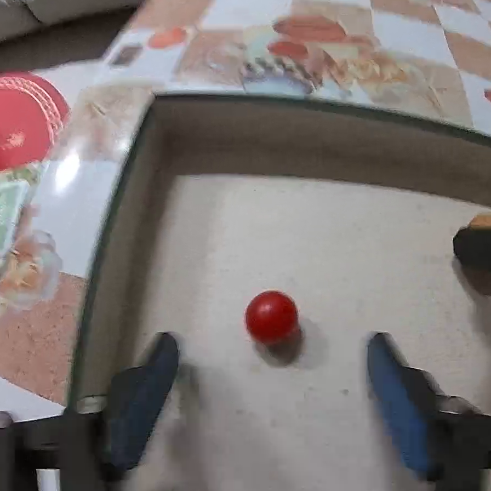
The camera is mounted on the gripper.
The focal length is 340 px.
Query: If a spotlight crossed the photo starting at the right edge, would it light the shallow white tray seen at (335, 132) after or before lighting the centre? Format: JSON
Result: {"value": "before"}
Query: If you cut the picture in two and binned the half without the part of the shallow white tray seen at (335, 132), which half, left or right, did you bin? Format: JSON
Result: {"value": "left"}
